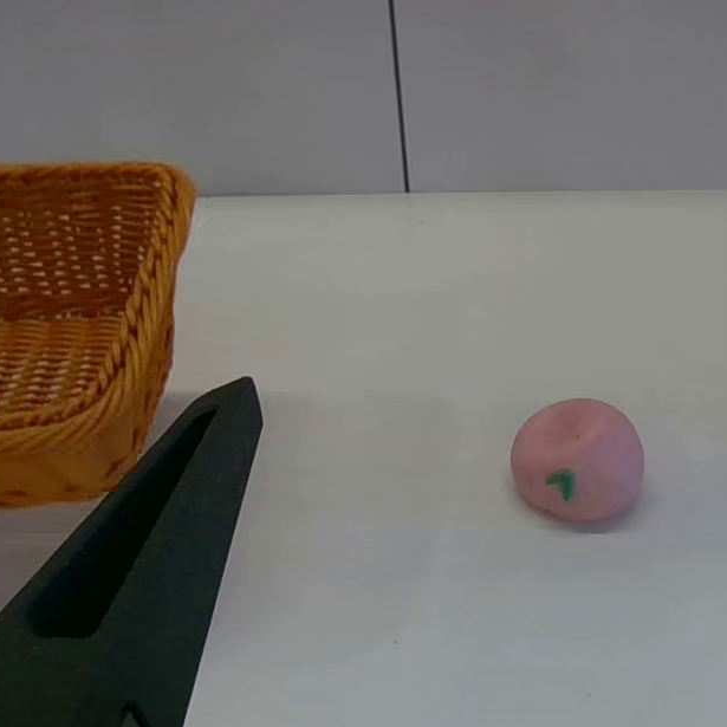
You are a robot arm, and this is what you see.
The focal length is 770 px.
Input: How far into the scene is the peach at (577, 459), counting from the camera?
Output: 34.7 cm.
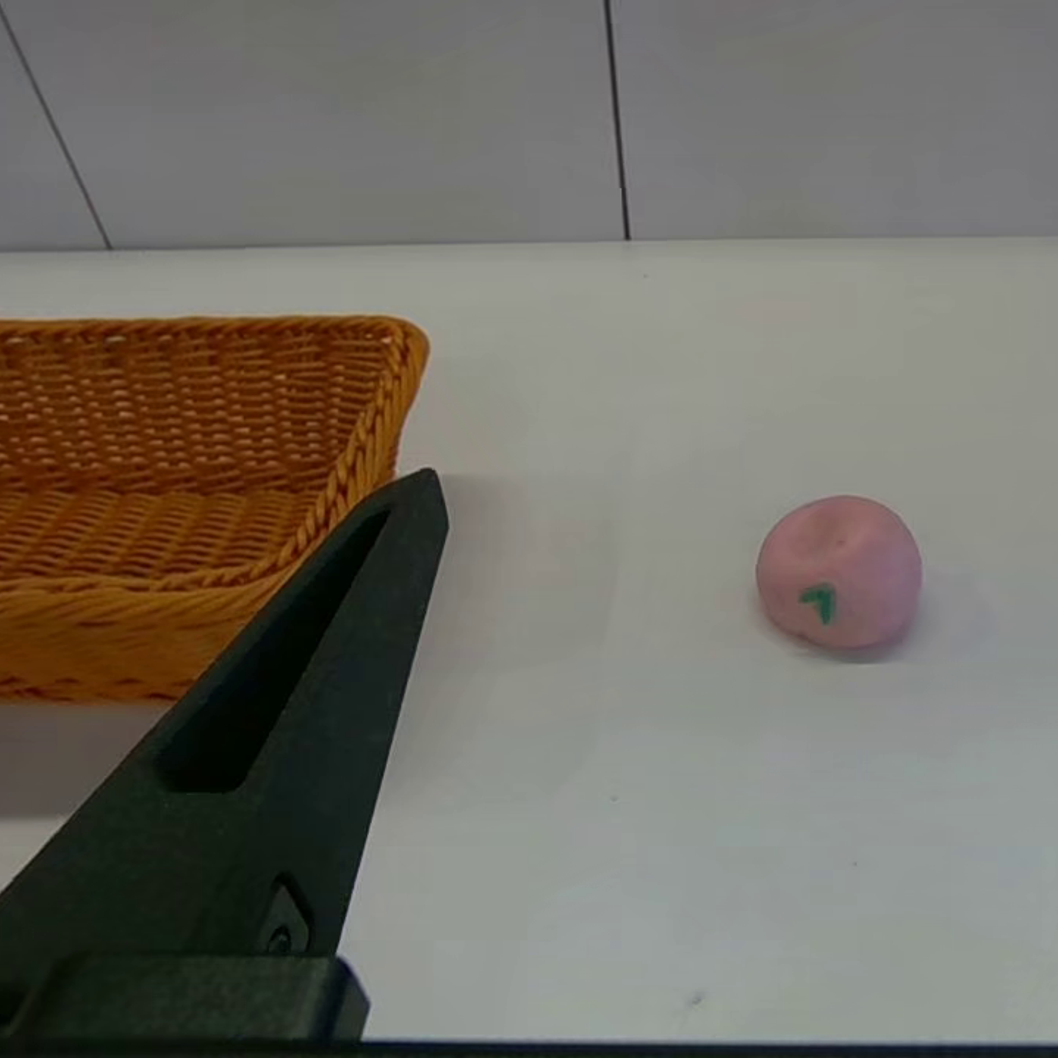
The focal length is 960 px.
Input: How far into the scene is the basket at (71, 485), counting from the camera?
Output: 46.2 cm.
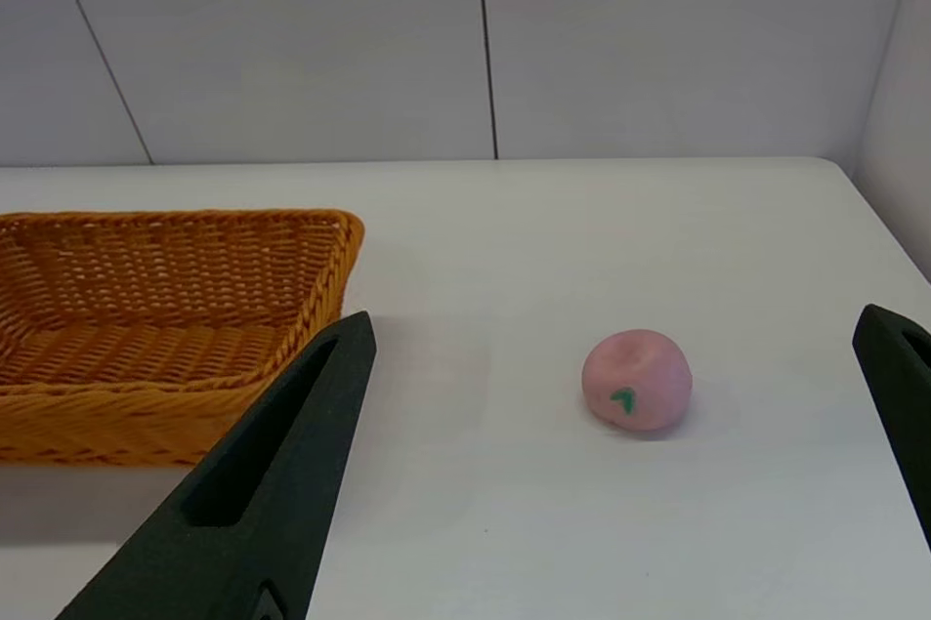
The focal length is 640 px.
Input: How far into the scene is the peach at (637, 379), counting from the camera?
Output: 34.7 cm.
